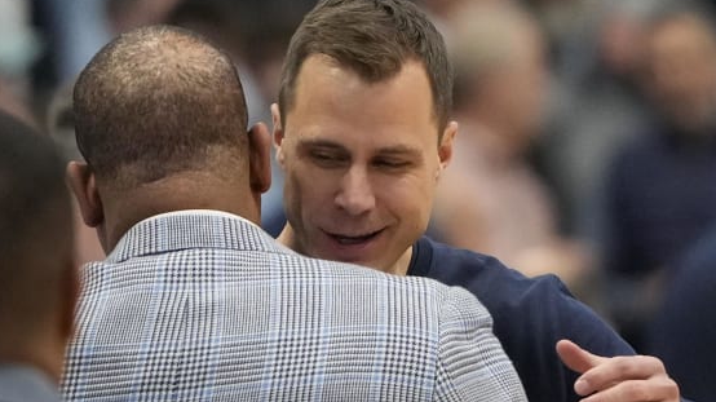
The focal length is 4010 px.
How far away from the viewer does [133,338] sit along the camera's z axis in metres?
6.07

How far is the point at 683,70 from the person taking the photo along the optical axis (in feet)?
55.4

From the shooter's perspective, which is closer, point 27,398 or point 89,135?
point 27,398

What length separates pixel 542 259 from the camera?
14.3 m

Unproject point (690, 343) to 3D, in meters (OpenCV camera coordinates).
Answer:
(0.95, 0.41, 11.46)

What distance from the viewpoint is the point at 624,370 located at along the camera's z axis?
644cm

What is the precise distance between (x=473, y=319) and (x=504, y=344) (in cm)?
103

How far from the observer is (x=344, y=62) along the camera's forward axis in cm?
749

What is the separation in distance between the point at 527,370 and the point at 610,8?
11103 mm

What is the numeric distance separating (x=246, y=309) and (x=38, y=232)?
1.57 metres

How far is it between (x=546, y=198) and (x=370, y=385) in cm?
1004

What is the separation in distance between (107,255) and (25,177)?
2128mm

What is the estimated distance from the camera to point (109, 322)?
614 cm

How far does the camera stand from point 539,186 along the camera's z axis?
52.3 feet

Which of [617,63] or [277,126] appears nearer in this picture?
[277,126]

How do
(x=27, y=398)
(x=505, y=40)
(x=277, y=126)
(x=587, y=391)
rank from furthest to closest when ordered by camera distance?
(x=505, y=40), (x=277, y=126), (x=587, y=391), (x=27, y=398)

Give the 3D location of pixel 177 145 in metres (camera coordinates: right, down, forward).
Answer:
(-0.29, -0.09, 6.41)

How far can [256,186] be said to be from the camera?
6.63 m

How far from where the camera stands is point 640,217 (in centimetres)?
1598

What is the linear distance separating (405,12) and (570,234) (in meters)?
8.97

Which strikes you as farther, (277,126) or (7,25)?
(7,25)

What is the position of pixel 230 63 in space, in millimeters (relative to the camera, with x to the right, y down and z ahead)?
(-217, -233, 6822)

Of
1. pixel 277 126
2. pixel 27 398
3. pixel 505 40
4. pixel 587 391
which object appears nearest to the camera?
pixel 27 398
